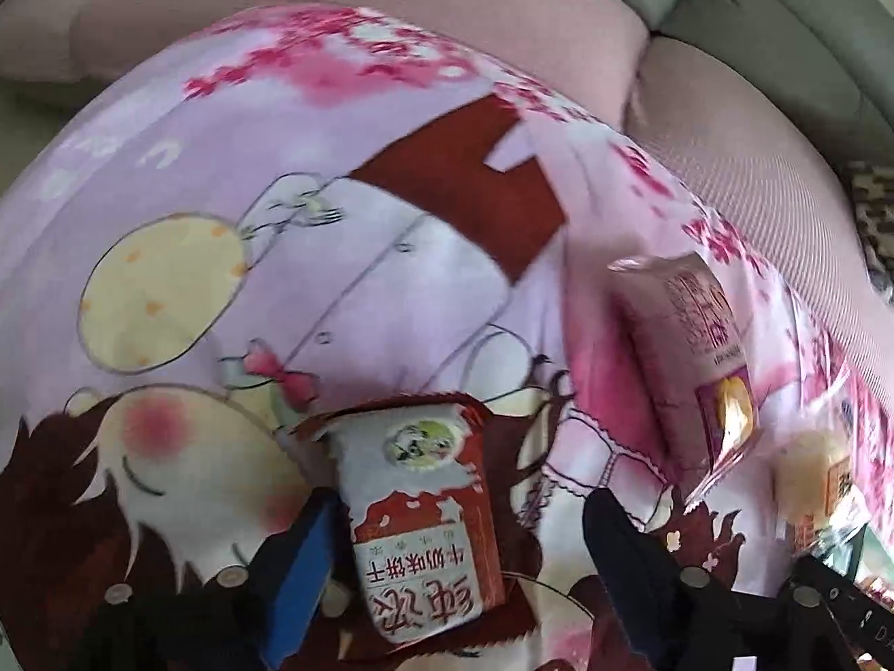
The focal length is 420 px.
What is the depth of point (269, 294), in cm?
11.8
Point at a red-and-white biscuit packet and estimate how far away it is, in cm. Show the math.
Position in the image: (424, 518)
Opposite edges: (350, 535), (490, 501)
Apparent size = sqrt((490 - 350)**2 + (535 - 501)**2) = 144 px
Real size ~ 3.8 cm
Distance = focal length * real size / apparent size = 420 * 3.8 / 144 = 11.1 cm
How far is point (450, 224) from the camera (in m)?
0.146
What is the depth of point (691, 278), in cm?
14.6
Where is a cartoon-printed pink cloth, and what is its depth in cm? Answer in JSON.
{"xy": [203, 143], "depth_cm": 12.6}
